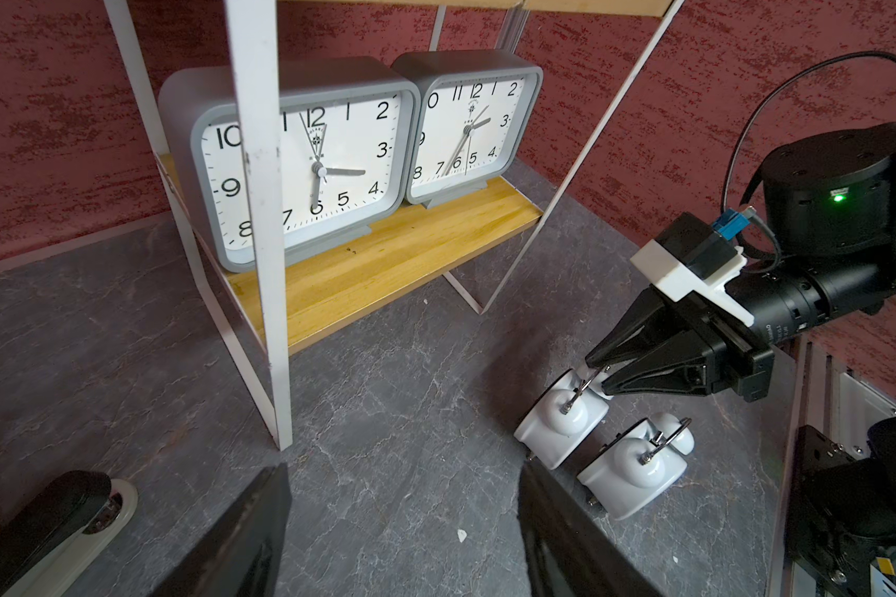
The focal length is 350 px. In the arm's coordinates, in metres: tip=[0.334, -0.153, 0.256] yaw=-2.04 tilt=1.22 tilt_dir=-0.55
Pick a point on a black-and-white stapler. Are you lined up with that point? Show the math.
Black-and-white stapler: pixel (65, 518)
Going straight down, the gripper lands at: (334, 575)
Error right in the picture ≈ -0.171 m
Error up in the picture ≈ 0.019 m
Picture right, in the arm's axes = (cos(yaw), sin(yaw)) = (cos(-2.04), sin(-2.04)) = (-0.452, -0.892)
Picture up, in the arm's axes = (-sin(yaw), cos(yaw)) = (0.892, -0.452)
Move = error right × picture right + error up × picture up = -0.171 × (-0.452, -0.892) + 0.019 × (0.892, -0.452) = (0.094, 0.144) m
New position = tip + move = (0.334, -0.153) + (0.094, 0.144) = (0.428, -0.009) m
Length of the move = √(0.094² + 0.144²) = 0.172 m
Lined up (within 0.02 m)? 0.172 ≥ 0.02, so no
